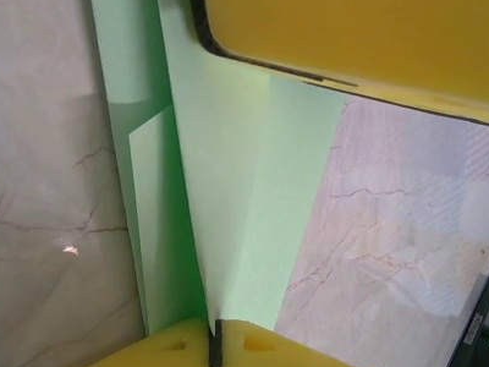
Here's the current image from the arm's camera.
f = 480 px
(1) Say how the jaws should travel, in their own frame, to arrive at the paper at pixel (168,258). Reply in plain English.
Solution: The TCP reaches the paper at pixel (168,258) after a tool-frame translation of 0.9 centimetres left, 2.0 centimetres up and 0.2 centimetres forward.
